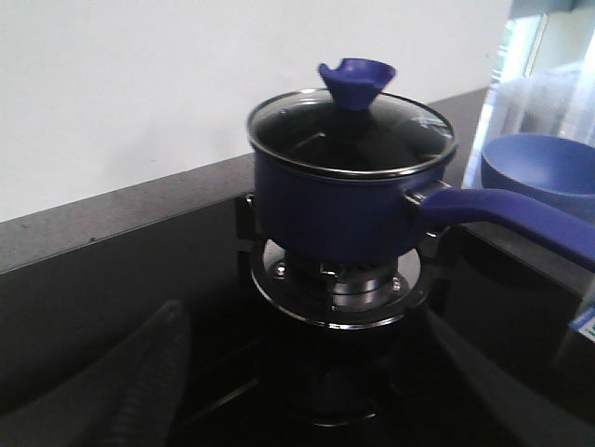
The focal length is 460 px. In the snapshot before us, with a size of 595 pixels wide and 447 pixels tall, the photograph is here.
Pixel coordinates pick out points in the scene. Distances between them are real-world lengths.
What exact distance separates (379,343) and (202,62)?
1.233 feet

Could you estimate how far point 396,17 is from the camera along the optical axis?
0.689 m

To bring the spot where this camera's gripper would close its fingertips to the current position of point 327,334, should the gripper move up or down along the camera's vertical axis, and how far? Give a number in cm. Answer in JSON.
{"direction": "down", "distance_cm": 7.2}

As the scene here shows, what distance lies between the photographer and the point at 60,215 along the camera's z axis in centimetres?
50.9

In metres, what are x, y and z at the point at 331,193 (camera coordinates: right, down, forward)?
(0.023, -0.008, 0.309)

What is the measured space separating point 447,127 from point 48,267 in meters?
0.382

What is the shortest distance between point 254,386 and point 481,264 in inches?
9.84

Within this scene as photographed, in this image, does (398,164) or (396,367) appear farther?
(396,367)

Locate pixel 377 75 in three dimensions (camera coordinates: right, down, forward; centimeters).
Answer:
(6.0, -9.7, 34.5)

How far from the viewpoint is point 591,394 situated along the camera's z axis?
0.338m

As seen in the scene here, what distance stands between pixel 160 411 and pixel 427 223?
24.8 cm

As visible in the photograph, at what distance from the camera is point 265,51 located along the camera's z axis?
0.587 meters

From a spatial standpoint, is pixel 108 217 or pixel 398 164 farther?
pixel 108 217

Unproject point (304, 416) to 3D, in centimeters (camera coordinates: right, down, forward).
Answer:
(0.5, 14.6, 31.9)

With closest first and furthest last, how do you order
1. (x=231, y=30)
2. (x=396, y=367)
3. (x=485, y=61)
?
(x=396, y=367), (x=231, y=30), (x=485, y=61)

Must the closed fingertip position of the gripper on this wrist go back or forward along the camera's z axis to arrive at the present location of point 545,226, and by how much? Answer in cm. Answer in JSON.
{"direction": "forward", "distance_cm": 12.1}

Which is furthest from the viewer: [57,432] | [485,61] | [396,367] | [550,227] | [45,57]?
[485,61]

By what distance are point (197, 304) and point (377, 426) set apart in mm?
180

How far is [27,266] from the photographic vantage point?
44.0 centimetres

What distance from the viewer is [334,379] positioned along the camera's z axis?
34.1 cm

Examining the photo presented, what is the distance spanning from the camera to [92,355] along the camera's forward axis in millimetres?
362

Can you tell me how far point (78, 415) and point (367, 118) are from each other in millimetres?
310

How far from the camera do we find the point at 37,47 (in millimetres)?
440

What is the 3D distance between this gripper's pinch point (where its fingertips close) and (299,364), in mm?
253

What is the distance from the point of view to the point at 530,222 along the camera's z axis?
24.2 centimetres

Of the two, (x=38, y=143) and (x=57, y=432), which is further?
(x=38, y=143)

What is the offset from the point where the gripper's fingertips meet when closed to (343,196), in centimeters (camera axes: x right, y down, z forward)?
(3.1, -3.9, 19.2)
